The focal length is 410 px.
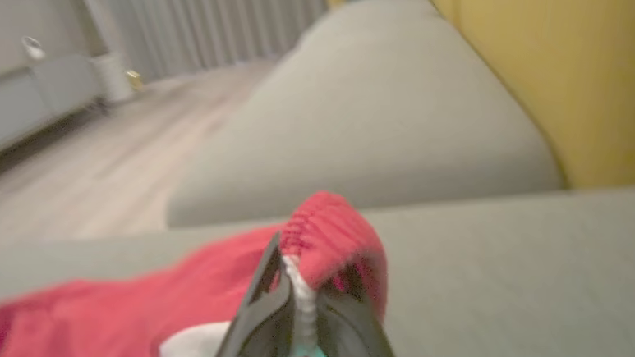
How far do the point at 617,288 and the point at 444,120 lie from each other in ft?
1.22

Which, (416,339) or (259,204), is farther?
(259,204)

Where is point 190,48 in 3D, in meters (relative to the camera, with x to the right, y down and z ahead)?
(-1.170, -1.187, 3.766)

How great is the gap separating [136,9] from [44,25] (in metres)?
0.90

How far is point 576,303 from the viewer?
0.22 meters

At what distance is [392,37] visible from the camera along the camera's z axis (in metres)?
1.13

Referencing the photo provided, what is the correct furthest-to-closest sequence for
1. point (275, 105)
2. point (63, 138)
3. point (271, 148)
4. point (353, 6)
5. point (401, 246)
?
point (63, 138) > point (353, 6) > point (275, 105) > point (271, 148) > point (401, 246)

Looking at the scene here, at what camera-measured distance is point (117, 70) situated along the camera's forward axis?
322.5 centimetres

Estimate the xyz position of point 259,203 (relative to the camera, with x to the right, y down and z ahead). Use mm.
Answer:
(-81, 36, 556)

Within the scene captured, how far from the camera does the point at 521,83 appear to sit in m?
0.69

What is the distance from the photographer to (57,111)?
2567mm

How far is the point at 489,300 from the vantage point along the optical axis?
237 millimetres

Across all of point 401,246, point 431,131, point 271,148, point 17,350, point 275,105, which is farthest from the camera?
point 275,105

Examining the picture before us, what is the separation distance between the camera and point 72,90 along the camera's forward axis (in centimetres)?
271.2

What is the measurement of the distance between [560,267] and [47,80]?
301.1cm

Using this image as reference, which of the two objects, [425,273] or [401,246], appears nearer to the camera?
[425,273]

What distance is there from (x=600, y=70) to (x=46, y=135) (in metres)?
3.29

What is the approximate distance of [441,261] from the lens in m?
0.28

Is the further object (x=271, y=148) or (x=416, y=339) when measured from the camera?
(x=271, y=148)

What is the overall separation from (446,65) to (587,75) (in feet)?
1.21

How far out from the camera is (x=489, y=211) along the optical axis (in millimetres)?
338

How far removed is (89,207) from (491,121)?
1463mm

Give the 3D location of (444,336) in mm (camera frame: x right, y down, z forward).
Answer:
(70, 87, 218)
